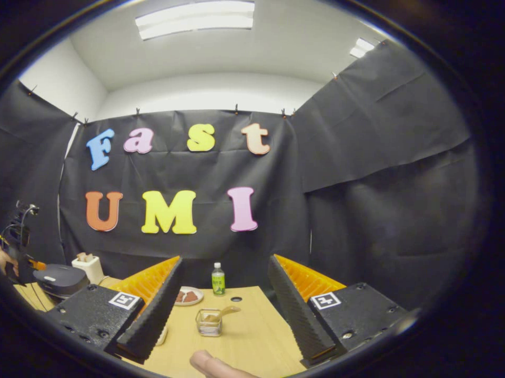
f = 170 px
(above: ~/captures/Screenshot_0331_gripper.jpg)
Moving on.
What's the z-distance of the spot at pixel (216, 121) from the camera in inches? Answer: 50.3 in
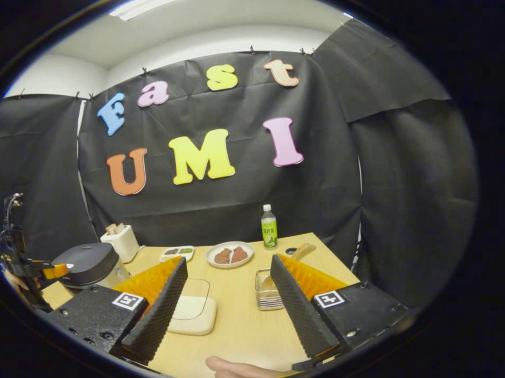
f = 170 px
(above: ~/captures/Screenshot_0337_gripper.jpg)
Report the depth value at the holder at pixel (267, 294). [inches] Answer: 12.2 in
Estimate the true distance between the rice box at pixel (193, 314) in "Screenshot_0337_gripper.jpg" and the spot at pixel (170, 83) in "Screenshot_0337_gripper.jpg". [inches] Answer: 55.1 in
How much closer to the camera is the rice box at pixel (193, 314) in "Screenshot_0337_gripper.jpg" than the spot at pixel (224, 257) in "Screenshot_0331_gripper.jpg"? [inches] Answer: 26.5 in
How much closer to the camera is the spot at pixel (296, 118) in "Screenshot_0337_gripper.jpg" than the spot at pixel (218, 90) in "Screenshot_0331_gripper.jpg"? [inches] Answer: 30.5 in
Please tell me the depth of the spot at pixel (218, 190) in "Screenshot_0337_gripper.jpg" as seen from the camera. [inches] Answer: 36.9 in
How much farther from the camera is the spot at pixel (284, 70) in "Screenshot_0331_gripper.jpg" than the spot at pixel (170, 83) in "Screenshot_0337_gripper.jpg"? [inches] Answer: 47.8 in
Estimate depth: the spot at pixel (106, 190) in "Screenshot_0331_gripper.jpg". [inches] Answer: 34.2 in
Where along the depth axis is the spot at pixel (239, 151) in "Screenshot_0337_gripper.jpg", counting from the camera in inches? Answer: 36.3 in
